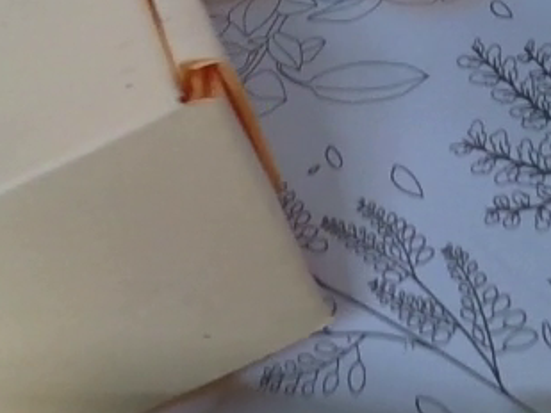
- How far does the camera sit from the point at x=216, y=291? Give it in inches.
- 3.7in
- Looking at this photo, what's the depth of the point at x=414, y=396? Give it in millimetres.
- 104mm
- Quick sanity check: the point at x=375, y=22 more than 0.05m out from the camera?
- Yes
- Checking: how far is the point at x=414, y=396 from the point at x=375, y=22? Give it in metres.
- 0.067m
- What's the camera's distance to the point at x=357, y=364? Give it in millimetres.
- 107mm
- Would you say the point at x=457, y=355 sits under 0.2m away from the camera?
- Yes
